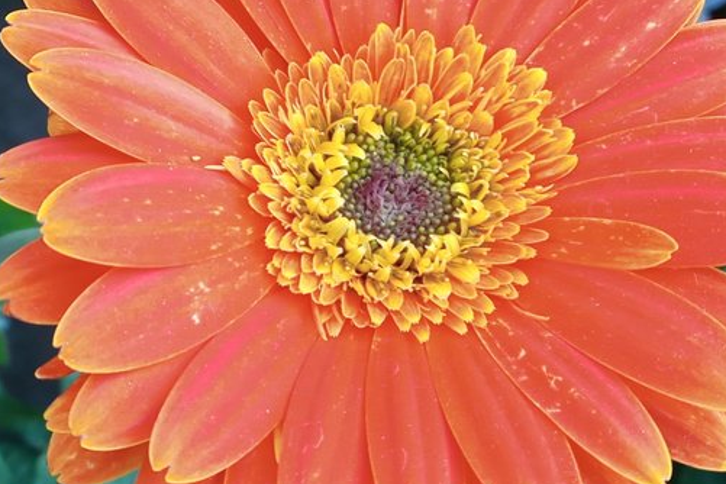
The orange petal seen at x=694, y=210 sits 19.7 cm from the camera.
The distance from the camera to the yellow disc floret seen at x=405, y=178 is 23.0 cm.
The depth of the spot at pixel x=358, y=410 is 19.8 cm.
The picture puts the spot at pixel x=128, y=138 at a depth of 19.0 cm.
Along the camera's viewing axis, the spot at pixel x=589, y=115 is 20.9 cm out.
The camera is separated from the spot at pixel x=255, y=268 by 20.4 cm.
The orange petal seen at x=694, y=210 lies at a distance from the yellow disc floret seen at x=405, y=178 of about 4.5 cm.
The distance from the spot at pixel x=358, y=410 to the spot at pixel x=255, y=268 is 2.0 cm.
